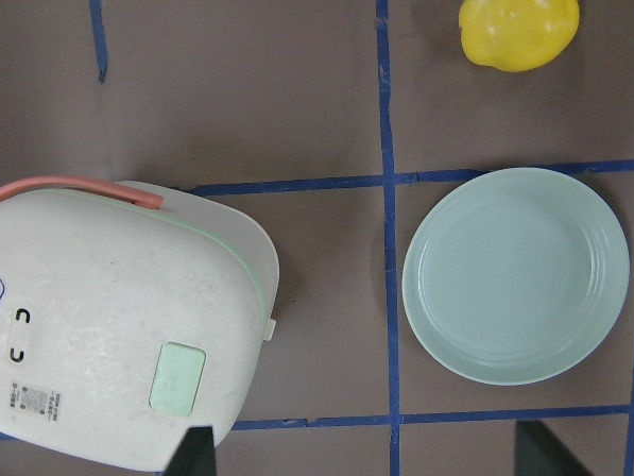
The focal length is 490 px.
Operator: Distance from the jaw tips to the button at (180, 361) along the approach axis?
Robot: 5.0 in.
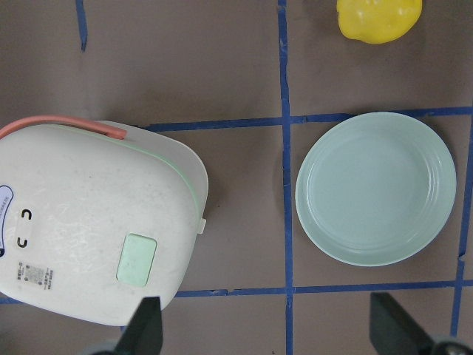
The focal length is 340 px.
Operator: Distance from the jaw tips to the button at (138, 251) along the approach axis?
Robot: 4.7 in.
